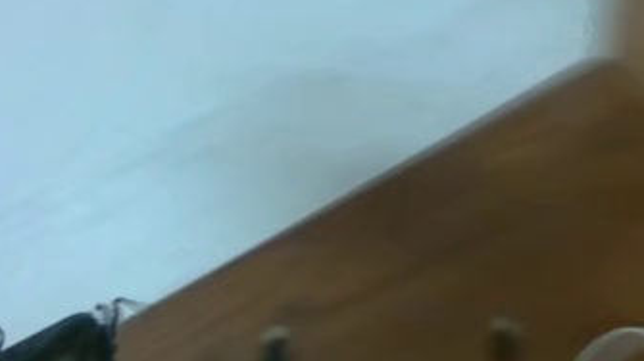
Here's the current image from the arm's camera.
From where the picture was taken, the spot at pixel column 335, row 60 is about 18 inches away.
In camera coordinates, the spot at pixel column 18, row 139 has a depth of 16 inches.
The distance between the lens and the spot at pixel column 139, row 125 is 17 inches.
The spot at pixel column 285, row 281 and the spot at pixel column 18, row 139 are 9 inches apart.
